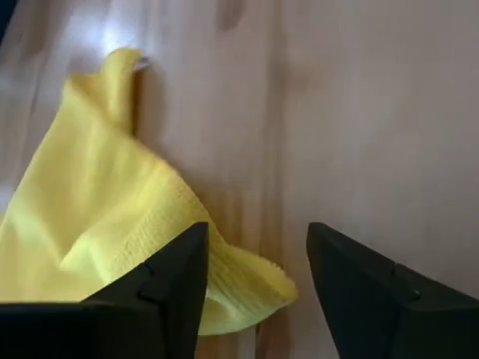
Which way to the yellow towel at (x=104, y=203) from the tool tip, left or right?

Left for the yellow towel at (x=104, y=203).

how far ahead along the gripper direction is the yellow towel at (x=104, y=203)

Roughly 7.3 cm ahead of the tips.

